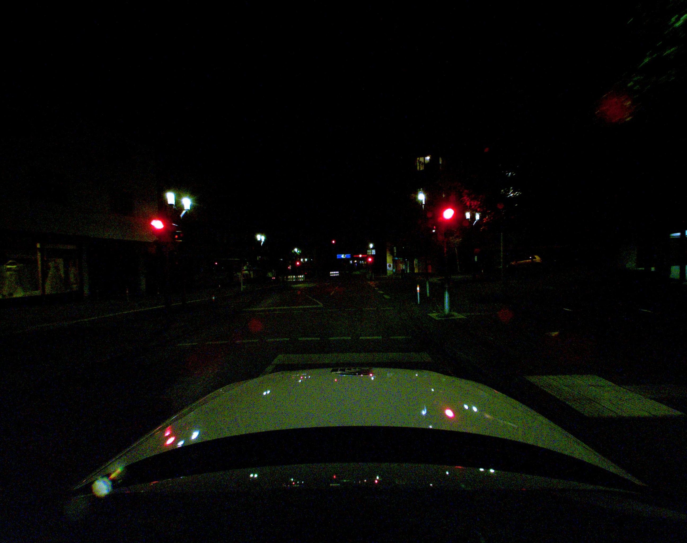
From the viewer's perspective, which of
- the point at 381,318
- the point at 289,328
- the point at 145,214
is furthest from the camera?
the point at 145,214

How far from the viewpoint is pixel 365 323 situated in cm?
733

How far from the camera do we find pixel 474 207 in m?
5.66

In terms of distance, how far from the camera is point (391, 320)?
303 inches

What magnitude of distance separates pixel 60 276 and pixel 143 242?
4918 millimetres

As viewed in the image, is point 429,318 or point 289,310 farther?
point 289,310

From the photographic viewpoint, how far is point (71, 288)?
13729mm

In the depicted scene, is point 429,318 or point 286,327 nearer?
point 286,327

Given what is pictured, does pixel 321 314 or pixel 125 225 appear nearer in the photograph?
pixel 321 314

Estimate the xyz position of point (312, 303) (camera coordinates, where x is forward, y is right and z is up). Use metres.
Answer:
(12.46, -1.75, -1.58)

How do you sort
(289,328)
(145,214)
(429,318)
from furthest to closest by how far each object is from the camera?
1. (145,214)
2. (429,318)
3. (289,328)

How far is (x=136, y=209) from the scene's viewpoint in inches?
647

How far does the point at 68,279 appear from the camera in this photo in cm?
1374

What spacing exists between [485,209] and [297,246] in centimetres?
3568

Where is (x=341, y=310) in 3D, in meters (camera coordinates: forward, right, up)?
(9.77, -0.25, -1.51)

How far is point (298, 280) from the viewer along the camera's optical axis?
4266cm

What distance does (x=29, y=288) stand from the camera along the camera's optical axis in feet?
41.9

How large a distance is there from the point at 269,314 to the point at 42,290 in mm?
13379

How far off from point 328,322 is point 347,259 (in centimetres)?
5614

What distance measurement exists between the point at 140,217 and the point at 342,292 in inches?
554

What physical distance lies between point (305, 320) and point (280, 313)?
220 cm

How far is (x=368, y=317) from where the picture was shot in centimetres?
819

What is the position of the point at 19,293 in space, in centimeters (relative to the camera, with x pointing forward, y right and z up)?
(1183, -1514, -106)
